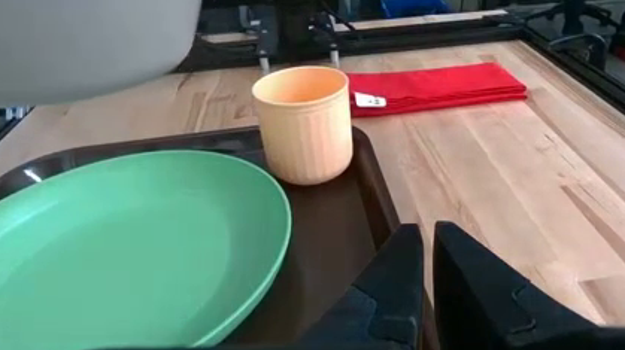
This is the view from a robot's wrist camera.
1. Looking at the picture, what's the actual width of the cup at (x=306, y=122) (centimeters)? No need to be exact. Format: JSON
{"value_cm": 8}
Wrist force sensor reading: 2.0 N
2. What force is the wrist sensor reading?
The wrist force sensor reads 2.0 N.
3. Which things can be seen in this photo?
A green plate, a pale orange cup, a dark tray, a folded red cloth, a wooden tabletop and black gripper fingers are in view.
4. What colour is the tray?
The tray is dark brown.
5. Next: overall length of the cup at (x=306, y=122). (in centimeters) No need to be exact. Format: JSON
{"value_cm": 11}
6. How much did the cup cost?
Can't tell from the photo.
